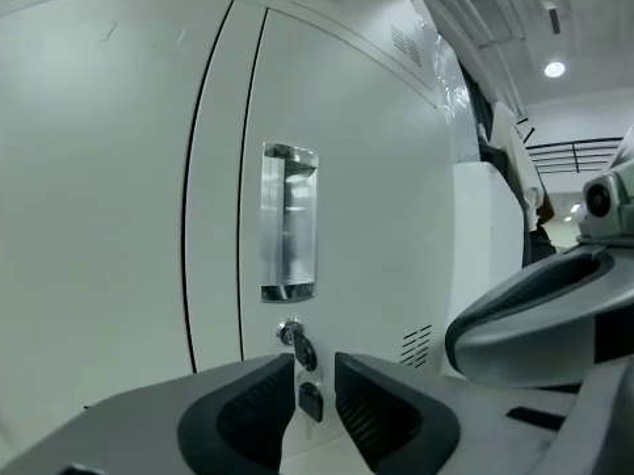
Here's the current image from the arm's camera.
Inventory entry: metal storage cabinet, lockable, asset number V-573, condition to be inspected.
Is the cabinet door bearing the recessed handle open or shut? The cabinet door is shut.
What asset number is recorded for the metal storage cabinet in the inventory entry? The recorded asset number is V-573.
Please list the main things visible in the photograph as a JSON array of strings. ["metal cabinet", "recessed handle", "lock", "keys", "ventilation slots", "gripper jaws", "robotic equipment", "fabric", "railing", "ceiling light"]
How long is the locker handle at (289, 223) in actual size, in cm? 11.1
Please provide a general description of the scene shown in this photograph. The photograph shows a pale metal cabinet viewed at close range, with a shiny recessed handle and a lock holding a key. The dark-tipped jaws of a gripper extend from the bottom edge, and grey robotic equipment is visible on the right. In the background there are pieces of fabric, a dark railing and a ceiling light.
